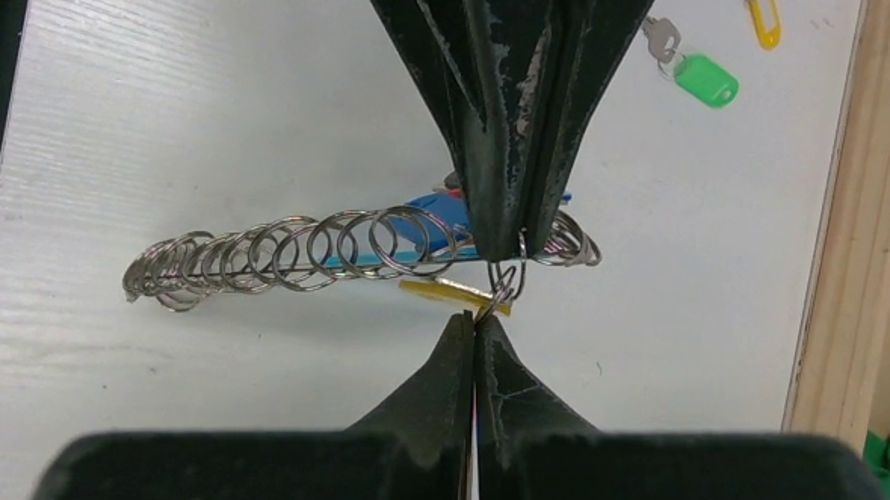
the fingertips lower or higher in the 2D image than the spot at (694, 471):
Higher.
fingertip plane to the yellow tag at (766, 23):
29 centimetres.
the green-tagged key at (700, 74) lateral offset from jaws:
14 centimetres right.
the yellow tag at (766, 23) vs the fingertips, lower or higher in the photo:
Higher.
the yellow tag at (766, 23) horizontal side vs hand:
Right.
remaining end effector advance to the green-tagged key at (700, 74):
23 centimetres.
